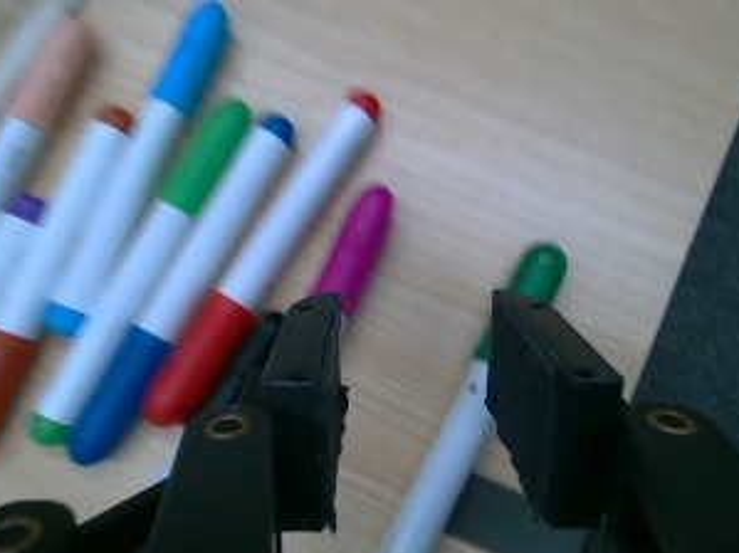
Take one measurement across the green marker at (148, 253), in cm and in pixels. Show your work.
Actual span ≈ 13.3 cm
Opposite edges: (38, 441), (237, 103)
Apparent span = √((237 - 38)² + (441 - 103)²) = 392 px
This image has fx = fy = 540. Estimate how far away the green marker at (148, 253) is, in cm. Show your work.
Distance = focal length · actual span / apparent span = 540 · 13.3 / 392 = 18.3 cm
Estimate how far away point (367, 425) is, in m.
0.183
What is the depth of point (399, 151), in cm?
20.3
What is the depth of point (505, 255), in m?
0.194
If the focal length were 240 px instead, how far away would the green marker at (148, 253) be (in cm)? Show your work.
Distance = focal length · actual span / apparent span = 240 · 13.3 / 392 = 8.1 cm
